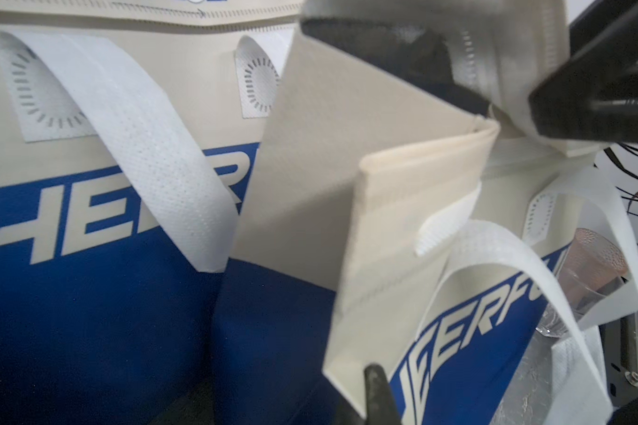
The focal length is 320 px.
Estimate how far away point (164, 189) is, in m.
0.106
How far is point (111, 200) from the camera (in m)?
0.133
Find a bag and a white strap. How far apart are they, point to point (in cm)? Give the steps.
Bag: at (82, 25), depth ≈ 11.0 cm
White strap: at (114, 91), depth ≈ 9.9 cm
Difference in the image plane ≈ 3.2 cm
Depth difference = 11.0 - 9.9 = 1.1 cm
Straight-line distance = √(difference in the image plane² + depth difference²) = √(3.2² + 1.1²) = 3.4 cm
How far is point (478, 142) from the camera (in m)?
0.074
